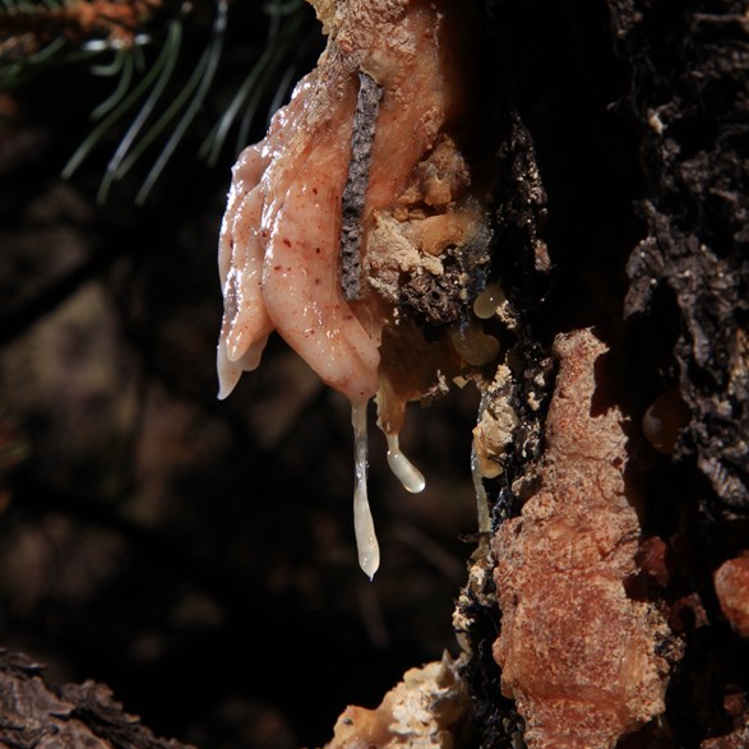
The resin droplet at (363, 496) is at a depth of 0.310 m.
The span of the resin droplet at (363, 496) along its longest direction is 0.031 m.
distance from the resin droplet at (363, 496) to the small twig at (359, 183) is roughly 0.057 m
Along its longest axis, the small twig at (359, 183) measures 0.037 m.
